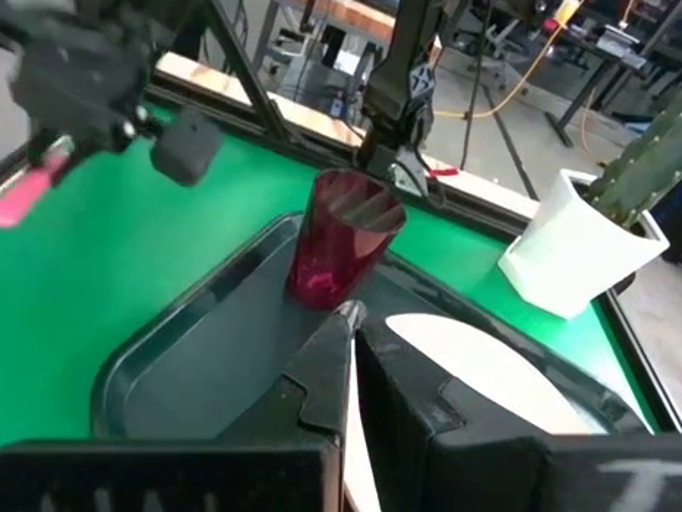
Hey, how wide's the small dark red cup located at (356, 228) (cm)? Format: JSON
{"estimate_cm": 7.3}
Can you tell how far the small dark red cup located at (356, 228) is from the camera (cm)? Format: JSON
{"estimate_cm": 38.2}
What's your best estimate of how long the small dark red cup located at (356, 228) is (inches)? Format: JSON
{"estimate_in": 5.2}
